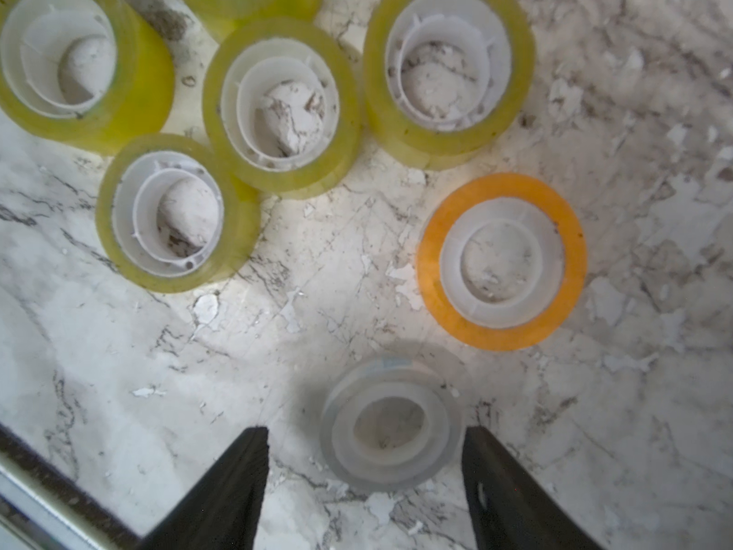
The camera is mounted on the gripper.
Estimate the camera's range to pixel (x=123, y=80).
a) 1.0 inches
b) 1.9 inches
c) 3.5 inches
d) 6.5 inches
c)

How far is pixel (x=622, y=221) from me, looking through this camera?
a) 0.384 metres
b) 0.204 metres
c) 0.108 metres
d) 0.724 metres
c)

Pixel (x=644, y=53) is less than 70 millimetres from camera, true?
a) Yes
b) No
b)

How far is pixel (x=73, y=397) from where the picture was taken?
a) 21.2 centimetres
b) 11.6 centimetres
b)

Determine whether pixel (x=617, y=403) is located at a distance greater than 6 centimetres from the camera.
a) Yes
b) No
a)

